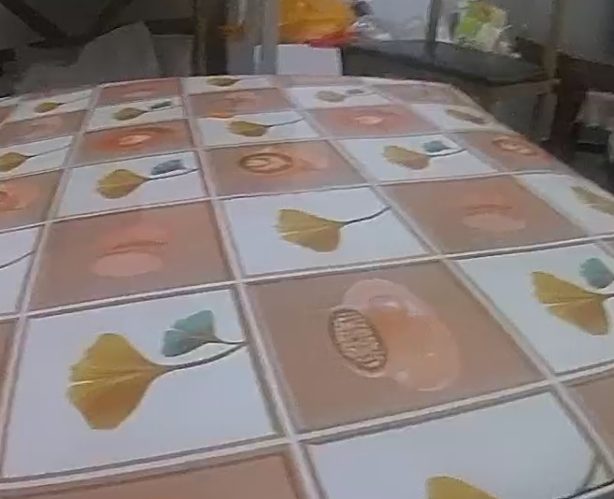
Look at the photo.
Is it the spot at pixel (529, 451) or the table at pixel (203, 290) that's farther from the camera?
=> table at pixel (203, 290)
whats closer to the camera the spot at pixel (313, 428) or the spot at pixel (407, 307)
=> spot at pixel (313, 428)
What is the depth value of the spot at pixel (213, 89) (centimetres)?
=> 59.9
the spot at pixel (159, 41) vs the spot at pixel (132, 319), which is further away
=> spot at pixel (159, 41)
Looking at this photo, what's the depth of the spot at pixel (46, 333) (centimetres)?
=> 21.8
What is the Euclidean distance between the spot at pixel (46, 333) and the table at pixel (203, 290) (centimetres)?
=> 7.0
